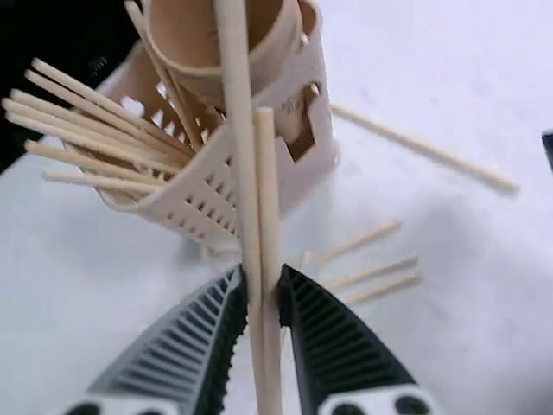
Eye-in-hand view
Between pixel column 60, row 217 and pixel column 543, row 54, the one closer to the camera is pixel column 543, row 54.
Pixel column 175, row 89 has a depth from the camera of 224 mm.
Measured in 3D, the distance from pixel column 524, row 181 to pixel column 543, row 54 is 104 mm.
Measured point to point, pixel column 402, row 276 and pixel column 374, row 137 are 112 mm apart.
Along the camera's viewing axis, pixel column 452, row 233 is 297 mm out.
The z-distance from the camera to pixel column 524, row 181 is 296 mm.
